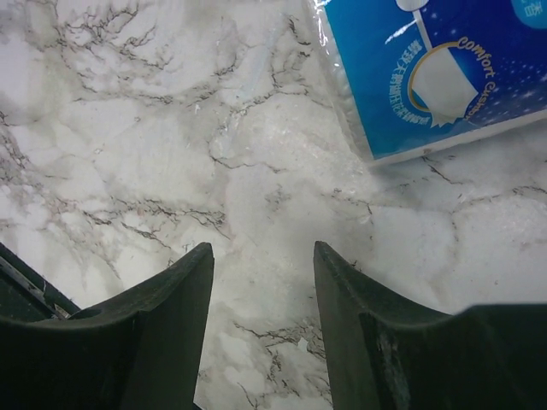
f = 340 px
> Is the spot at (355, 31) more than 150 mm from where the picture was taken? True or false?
False
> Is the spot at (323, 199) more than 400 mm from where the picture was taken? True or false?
False
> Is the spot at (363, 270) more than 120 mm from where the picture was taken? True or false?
True
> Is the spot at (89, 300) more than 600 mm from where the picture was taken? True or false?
False
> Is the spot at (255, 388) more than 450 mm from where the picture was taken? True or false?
False
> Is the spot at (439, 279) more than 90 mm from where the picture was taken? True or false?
True
